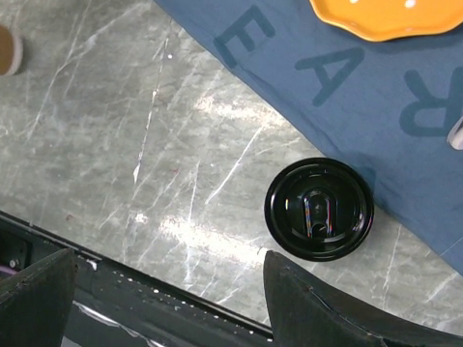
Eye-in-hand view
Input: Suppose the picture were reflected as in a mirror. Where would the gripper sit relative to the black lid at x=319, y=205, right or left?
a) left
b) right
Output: b
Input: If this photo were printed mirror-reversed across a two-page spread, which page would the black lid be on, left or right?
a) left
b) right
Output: a
